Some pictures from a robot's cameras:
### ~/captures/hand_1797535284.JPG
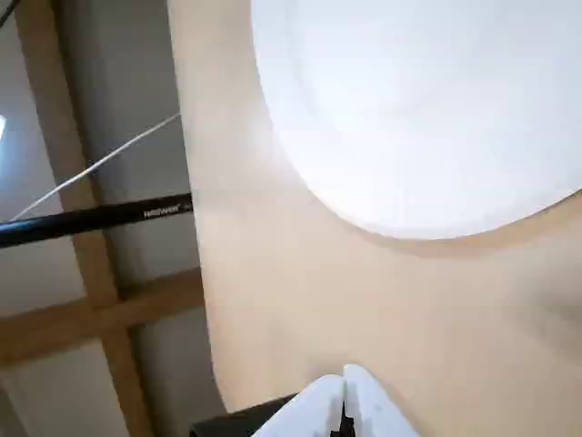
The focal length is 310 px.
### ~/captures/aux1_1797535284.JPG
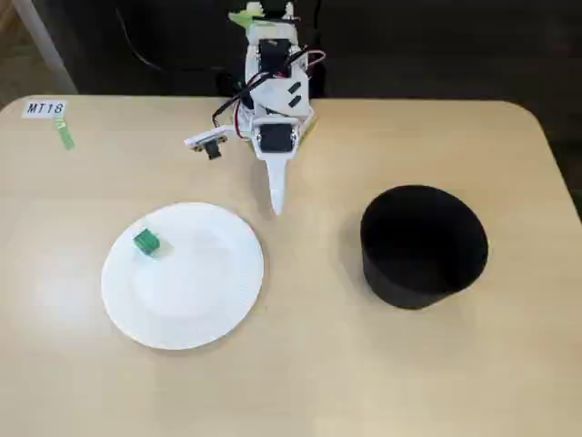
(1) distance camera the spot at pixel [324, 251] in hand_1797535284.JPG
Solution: 0.179 m
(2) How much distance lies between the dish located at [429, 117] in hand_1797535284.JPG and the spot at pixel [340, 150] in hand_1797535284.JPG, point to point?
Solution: 0.043 m
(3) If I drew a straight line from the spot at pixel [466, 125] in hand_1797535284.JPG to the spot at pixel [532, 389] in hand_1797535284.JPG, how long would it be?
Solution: 0.094 m
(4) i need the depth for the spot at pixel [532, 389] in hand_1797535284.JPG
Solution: 0.109 m
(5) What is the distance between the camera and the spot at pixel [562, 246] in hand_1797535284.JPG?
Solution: 0.092 m
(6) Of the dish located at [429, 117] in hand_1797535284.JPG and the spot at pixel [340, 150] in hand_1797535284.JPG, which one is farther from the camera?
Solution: the spot at pixel [340, 150] in hand_1797535284.JPG
